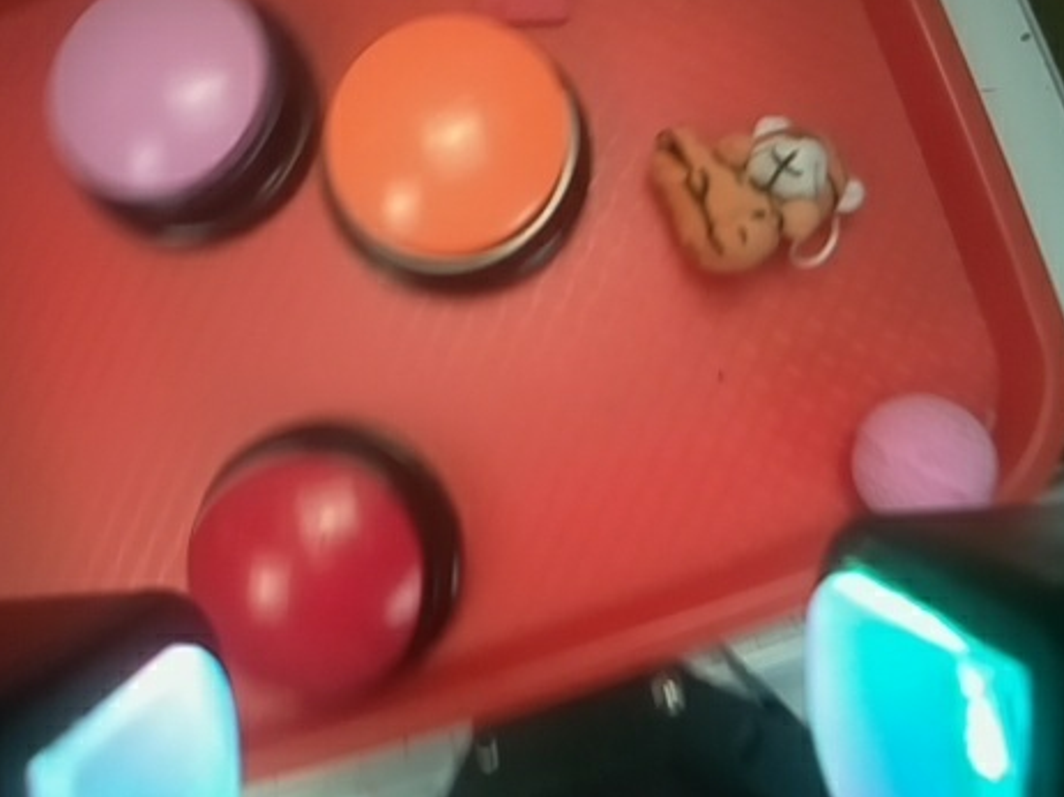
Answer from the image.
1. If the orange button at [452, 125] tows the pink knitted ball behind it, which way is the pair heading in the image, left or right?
left
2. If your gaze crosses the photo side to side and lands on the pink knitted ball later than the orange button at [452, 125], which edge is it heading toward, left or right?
right
